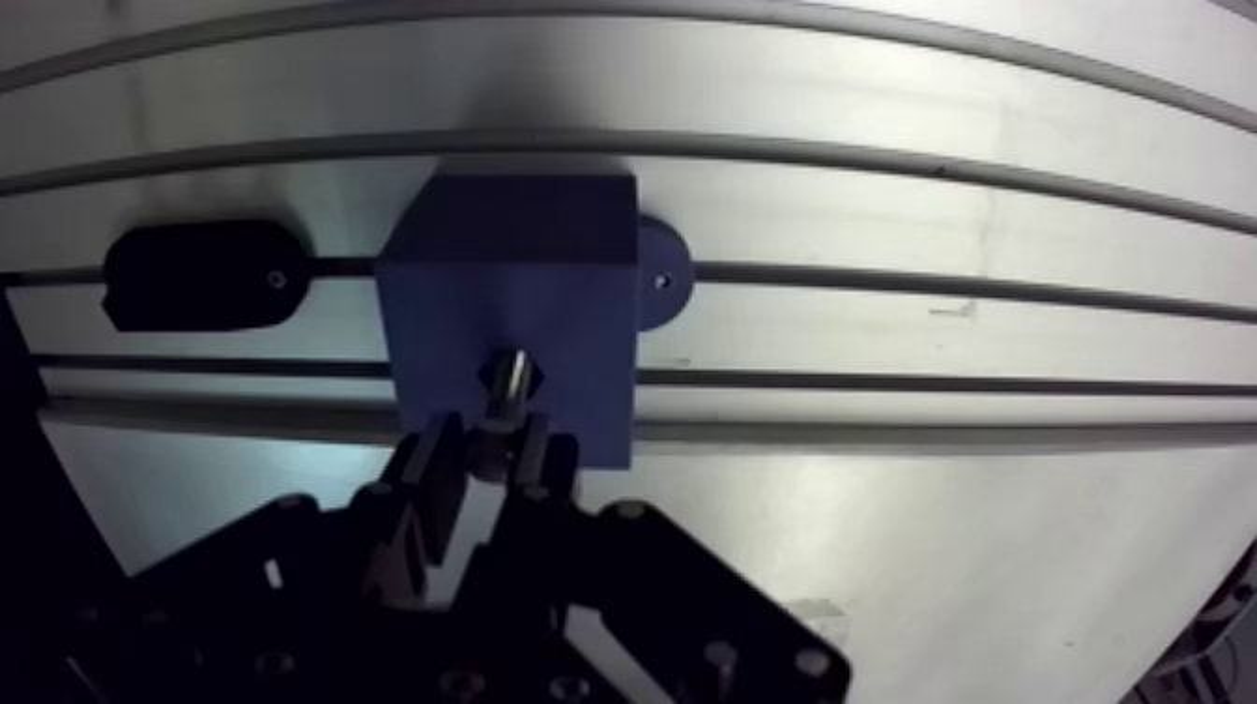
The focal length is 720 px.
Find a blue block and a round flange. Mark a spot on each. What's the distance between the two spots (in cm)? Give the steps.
Blue block: at (507, 257), depth ≈ 19.5 cm
Round flange: at (664, 264), depth ≈ 25.8 cm
Gap in the image plane ≈ 4.8 cm
Depth gap = 25.8 - 19.5 = 6.3 cm
Straight-line distance = √(gap in the image plane² + depth gap²) = √(4.8² + 6.3²) = 7.9 cm
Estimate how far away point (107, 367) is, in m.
0.30
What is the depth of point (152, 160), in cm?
24.2
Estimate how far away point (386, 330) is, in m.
0.20
